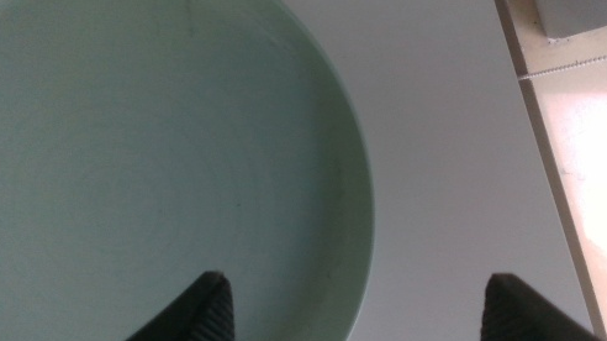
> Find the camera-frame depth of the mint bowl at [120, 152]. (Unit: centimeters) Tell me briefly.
19.7 cm.
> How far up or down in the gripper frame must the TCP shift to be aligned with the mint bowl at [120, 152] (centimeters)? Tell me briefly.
0.6 cm up.
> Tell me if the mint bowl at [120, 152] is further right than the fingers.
No
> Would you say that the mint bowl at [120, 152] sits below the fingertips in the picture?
No.
